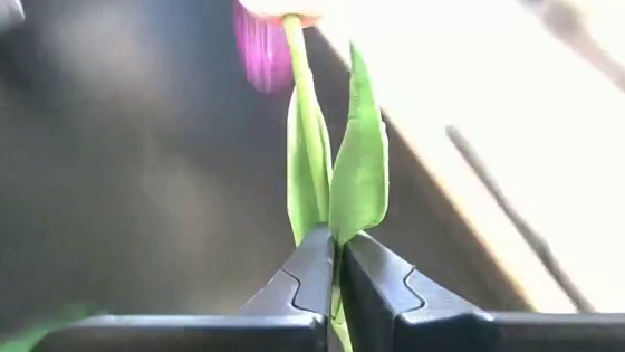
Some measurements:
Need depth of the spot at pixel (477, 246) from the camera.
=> Roughly 297 millimeters.
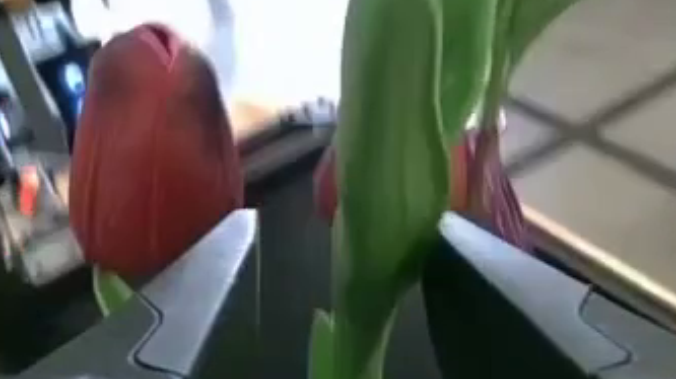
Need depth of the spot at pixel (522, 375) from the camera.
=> Roughly 75 millimeters.
